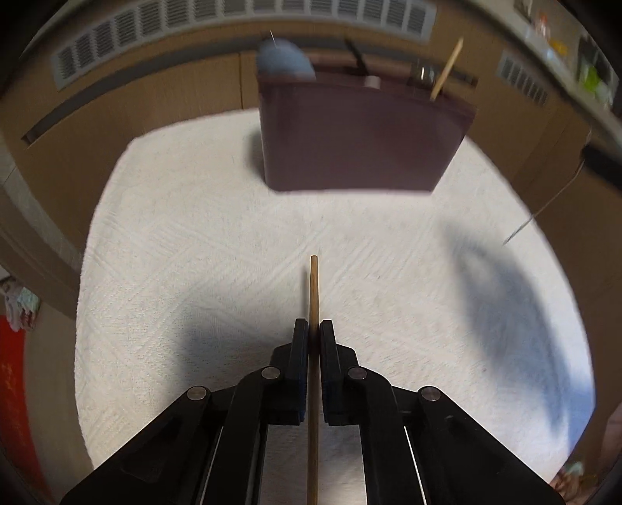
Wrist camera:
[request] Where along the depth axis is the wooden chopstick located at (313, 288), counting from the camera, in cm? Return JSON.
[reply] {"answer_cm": 14.3}
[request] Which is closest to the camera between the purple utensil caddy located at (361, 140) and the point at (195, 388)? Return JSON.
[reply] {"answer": "point at (195, 388)"}
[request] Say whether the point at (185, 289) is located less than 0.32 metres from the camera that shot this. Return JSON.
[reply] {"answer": true}
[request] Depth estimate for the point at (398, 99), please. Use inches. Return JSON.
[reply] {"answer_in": 5.2}
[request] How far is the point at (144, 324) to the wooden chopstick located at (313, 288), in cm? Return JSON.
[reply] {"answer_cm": 11.9}
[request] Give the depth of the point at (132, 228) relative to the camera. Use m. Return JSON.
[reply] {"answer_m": 0.166}
